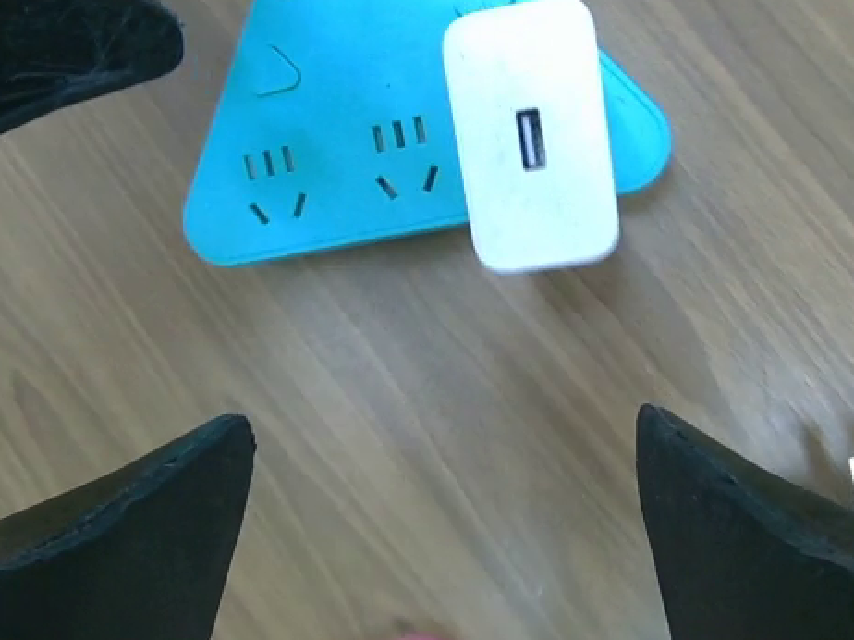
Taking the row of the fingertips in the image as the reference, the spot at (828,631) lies below it.
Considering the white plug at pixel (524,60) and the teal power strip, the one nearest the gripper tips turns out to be the white plug.
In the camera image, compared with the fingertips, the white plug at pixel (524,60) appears higher.
